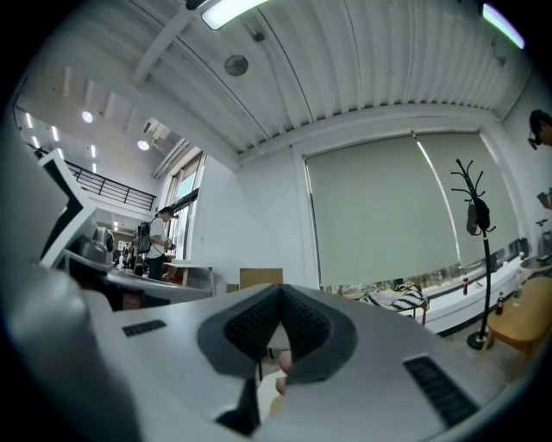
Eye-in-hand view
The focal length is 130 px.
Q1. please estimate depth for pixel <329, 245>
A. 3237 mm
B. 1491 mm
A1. B

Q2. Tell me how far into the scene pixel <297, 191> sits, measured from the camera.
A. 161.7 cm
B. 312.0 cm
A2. A

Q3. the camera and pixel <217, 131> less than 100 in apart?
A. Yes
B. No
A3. A

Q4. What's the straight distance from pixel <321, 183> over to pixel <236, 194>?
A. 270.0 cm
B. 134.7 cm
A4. B

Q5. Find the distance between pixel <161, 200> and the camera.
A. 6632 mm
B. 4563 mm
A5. B

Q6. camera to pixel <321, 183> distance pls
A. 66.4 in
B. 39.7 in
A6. A

